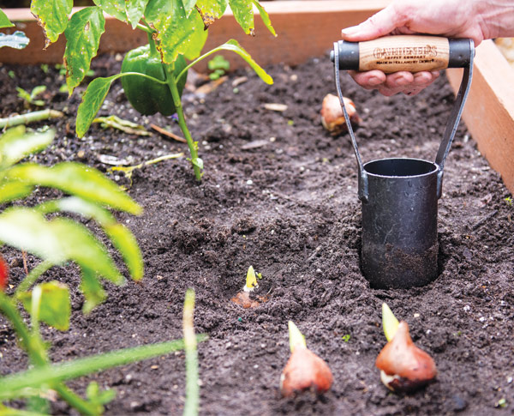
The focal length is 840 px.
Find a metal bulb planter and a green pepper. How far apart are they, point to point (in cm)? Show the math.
Metal bulb planter: pixel (403, 178), depth: about 80.7 cm
Green pepper: pixel (146, 87), depth: about 96.4 cm
Offset in the image plane: about 28.8 cm
Depth offset = 96.4 - 80.7 = 15.7 cm
Distance = sqrt(offset in the image plane^2 + depth offset^2) = sqrt(28.8^2 + 15.7^2) = 32.8 cm
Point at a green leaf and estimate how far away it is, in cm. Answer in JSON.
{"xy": [76, 183], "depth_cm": 58.5}
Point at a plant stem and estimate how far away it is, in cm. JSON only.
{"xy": [183, 121], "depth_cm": 95.8}
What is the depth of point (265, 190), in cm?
101.8
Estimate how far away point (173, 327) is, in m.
0.79
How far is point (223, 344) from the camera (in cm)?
77.5
